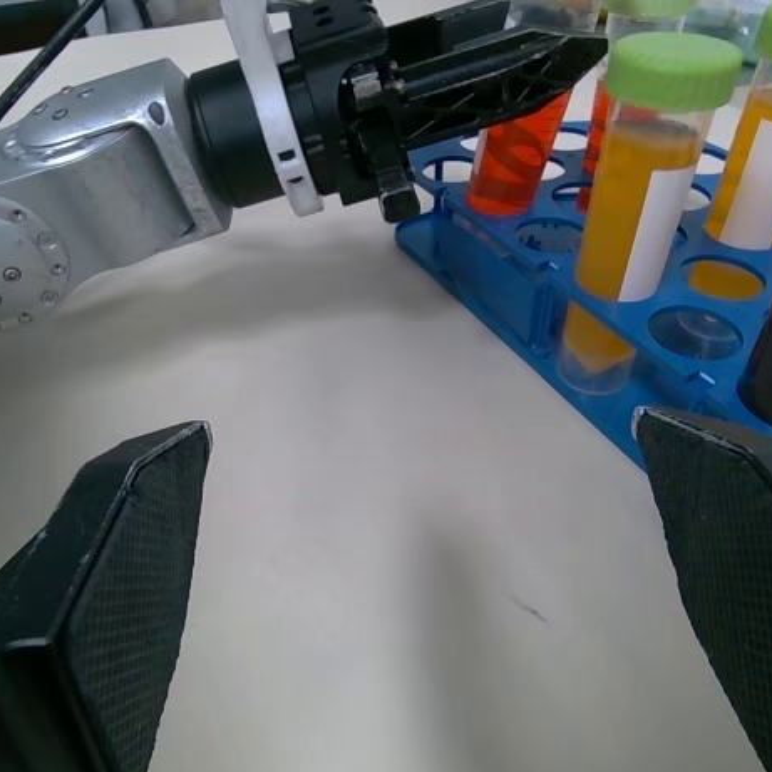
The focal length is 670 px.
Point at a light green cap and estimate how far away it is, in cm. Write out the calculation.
Location: (665, 71)
Edges: (611, 66), (736, 76)
Size in pixels = sqrt((736 - 611)^2 + (76 - 66)^2) = 125 px
True size: about 3.3 cm
Distance = focal length * true size / size in pixels = 670 * 3.3 / 125 = 17.7 cm
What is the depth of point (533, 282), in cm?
24.9
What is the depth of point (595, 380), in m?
0.249
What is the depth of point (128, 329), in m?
0.291
